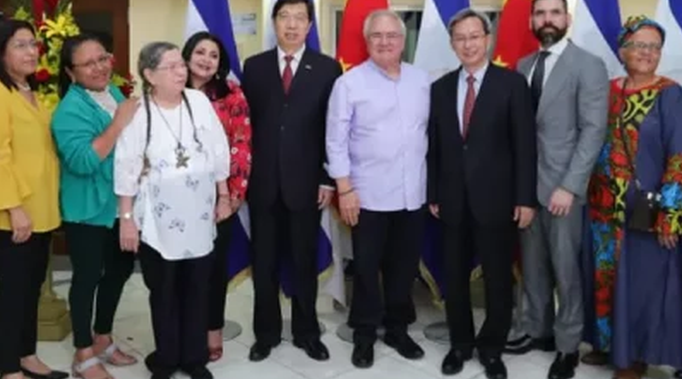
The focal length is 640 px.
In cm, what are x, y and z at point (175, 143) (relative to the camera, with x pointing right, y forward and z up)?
(-64, 248, 18)

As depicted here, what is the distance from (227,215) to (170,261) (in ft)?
0.98

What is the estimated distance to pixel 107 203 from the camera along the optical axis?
8.62 ft

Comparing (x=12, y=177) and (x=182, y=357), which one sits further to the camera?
(x=182, y=357)

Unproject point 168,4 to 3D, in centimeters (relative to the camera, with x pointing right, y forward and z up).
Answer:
(-121, 443, 131)

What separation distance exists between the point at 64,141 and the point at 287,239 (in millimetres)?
1057

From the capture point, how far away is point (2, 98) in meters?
2.28

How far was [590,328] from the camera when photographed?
2.90 meters

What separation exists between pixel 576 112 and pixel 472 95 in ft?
1.41

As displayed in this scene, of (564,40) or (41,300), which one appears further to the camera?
(41,300)

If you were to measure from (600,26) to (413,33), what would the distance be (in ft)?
4.49

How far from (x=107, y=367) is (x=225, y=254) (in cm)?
73

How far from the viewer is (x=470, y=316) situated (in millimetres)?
2899

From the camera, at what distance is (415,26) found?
14.4ft

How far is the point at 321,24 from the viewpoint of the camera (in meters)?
4.34

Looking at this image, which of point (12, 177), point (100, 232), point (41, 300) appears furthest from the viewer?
point (41, 300)

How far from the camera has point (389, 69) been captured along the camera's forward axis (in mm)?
2724

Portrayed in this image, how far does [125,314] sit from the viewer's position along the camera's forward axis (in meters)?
3.73

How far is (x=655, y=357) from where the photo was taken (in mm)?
2658

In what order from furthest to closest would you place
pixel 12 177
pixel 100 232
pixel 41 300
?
pixel 41 300 > pixel 100 232 > pixel 12 177

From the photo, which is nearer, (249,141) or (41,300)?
(249,141)

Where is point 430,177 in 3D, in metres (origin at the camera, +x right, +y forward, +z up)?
(0.39, 2.79, 0.06)

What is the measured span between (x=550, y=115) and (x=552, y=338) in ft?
3.60
